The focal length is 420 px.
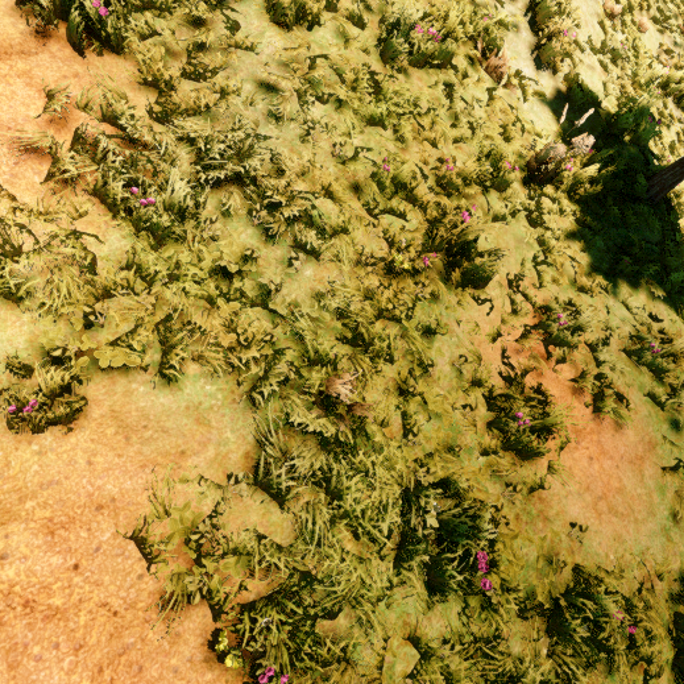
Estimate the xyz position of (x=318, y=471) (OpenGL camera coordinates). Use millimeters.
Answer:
(-147, -769, -2596)

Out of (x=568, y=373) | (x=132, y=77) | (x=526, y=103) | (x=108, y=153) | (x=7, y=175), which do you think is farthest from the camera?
(x=526, y=103)

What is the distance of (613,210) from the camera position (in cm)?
489

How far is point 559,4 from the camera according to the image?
193 inches

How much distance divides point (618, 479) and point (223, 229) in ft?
12.4

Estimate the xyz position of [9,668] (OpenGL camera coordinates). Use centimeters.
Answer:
(-148, -144, -193)

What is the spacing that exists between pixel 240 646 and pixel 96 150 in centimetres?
312

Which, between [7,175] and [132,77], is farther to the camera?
[132,77]

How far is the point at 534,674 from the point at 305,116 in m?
4.13

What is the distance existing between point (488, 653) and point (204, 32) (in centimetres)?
487

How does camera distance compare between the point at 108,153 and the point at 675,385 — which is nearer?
the point at 108,153

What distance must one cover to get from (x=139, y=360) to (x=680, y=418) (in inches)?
185

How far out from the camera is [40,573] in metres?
2.07

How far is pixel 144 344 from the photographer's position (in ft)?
8.37

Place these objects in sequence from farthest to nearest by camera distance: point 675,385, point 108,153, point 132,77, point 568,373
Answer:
point 675,385 → point 568,373 → point 132,77 → point 108,153

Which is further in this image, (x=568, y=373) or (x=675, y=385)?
(x=675, y=385)

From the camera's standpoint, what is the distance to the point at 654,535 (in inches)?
145

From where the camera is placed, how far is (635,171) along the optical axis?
5.32 meters

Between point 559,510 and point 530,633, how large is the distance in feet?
2.76

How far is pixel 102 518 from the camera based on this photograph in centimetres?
225

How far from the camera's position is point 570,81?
17.4 ft

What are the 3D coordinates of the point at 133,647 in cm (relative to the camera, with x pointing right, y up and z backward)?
(-103, -150, -216)

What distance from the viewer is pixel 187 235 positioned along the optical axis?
2.79 meters
